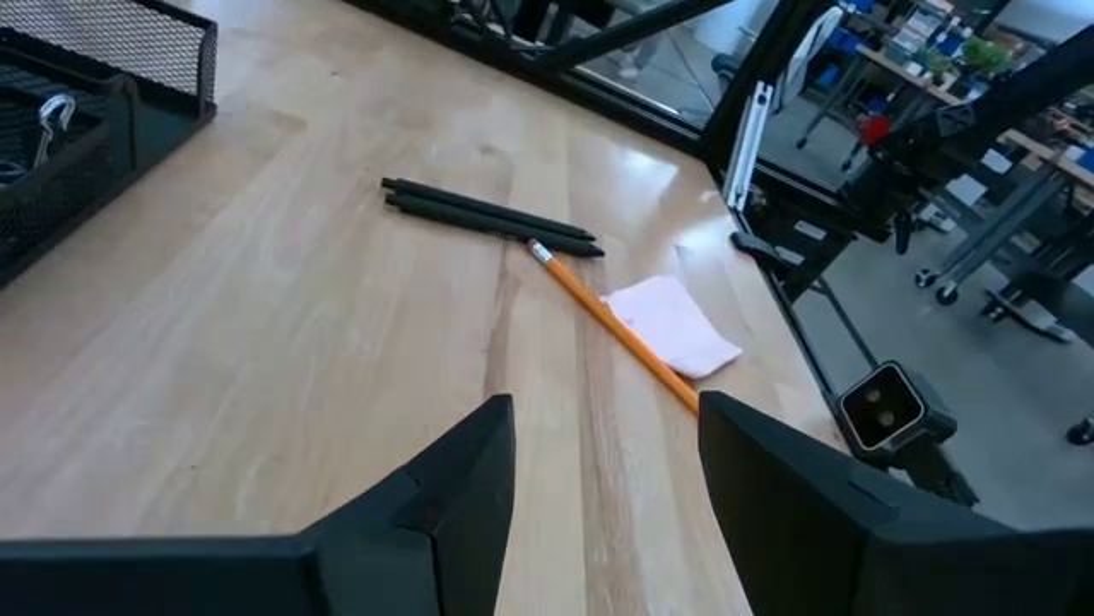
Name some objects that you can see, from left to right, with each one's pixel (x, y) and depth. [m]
black mesh desk organizer: [141, 74], 0.293 m
black pen: [400, 187], 0.325 m
black pen: [421, 207], 0.320 m
orange pencil: [558, 269], 0.333 m
pink sticky note: [660, 310], 0.352 m
green potted plant: [937, 64], 3.722 m
green potted plant: [980, 60], 3.673 m

